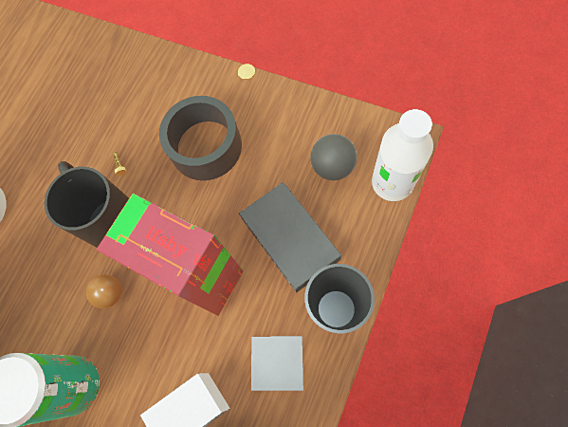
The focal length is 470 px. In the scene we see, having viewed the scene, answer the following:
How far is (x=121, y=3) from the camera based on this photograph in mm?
1789

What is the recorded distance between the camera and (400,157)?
48.0 cm

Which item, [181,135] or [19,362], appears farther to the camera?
[181,135]

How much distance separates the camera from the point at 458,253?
1.401 m

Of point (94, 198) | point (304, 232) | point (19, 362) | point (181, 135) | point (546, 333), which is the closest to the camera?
point (19, 362)

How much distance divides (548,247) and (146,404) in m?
1.269

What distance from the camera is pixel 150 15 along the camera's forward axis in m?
1.761

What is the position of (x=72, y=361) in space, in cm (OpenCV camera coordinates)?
(-22.9, 16.0, 50.5)

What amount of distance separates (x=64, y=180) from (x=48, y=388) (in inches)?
8.70

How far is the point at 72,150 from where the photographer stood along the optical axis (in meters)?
0.641

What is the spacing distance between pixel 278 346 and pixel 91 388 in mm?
212

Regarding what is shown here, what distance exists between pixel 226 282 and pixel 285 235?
90 millimetres

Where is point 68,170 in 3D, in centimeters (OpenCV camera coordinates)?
(-23.8, -4.8, 51.8)

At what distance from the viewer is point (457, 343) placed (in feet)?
4.342

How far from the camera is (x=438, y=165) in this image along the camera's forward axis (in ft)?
4.895

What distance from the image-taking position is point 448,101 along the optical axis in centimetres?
155.9

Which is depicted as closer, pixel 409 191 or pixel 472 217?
pixel 409 191
